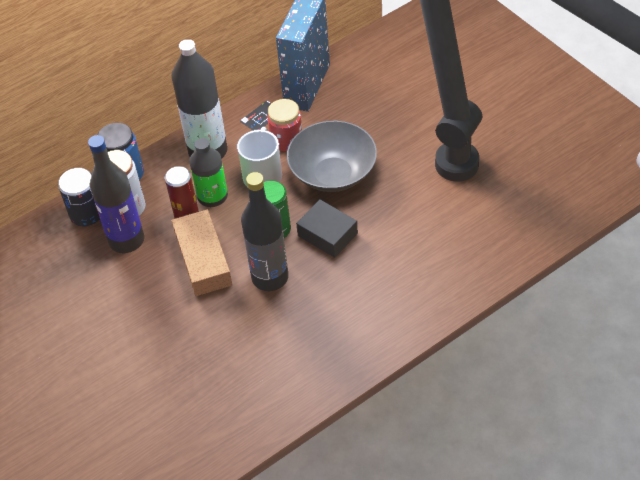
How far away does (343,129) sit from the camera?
252.3 cm

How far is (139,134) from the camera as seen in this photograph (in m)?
3.056

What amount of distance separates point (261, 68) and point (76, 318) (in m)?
1.122

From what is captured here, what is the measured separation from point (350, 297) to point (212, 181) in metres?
0.382

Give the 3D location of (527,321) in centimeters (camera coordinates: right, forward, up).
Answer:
(55.7, 312.2, -21.9)

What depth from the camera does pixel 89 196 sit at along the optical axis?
2.394m

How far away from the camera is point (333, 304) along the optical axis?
2299mm

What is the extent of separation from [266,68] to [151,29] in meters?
0.444

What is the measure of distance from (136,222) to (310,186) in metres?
0.367

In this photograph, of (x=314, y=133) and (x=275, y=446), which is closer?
(x=275, y=446)

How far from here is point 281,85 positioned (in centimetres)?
258.5

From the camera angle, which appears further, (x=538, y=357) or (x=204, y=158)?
(x=538, y=357)

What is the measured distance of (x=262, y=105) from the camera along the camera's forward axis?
2646 millimetres

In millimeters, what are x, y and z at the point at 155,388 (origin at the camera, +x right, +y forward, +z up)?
(-312, 2204, -281)

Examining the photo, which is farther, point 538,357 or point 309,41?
point 538,357

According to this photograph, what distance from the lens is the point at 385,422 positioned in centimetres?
296.0

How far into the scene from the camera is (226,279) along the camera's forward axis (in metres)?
2.320
